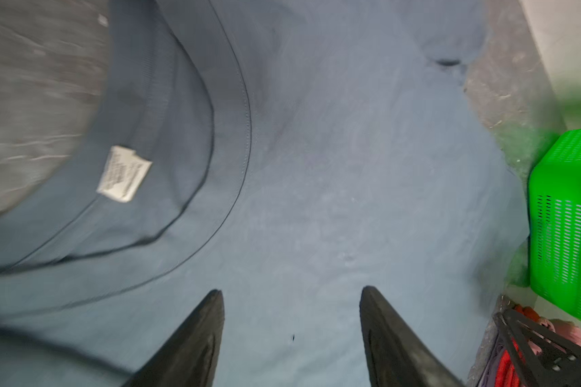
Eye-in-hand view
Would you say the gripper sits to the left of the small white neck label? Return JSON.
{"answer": false}

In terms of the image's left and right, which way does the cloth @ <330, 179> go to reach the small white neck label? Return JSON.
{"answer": "left"}

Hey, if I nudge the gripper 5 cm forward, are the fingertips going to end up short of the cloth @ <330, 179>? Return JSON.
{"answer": true}

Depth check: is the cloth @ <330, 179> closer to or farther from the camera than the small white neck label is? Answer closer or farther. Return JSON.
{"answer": "farther"}

